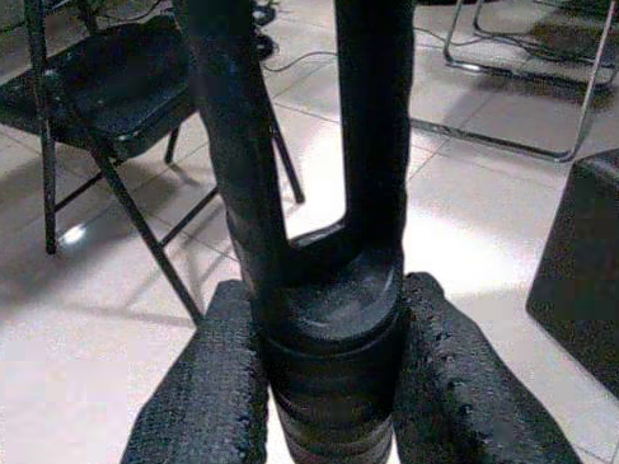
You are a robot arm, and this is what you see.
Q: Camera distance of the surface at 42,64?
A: 26.1 inches
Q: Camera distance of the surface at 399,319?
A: 3.1 inches
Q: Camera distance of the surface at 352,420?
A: 3.4 inches
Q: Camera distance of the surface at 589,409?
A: 28.9 inches
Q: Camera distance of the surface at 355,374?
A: 3.1 inches
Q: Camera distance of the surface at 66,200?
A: 38.0 inches
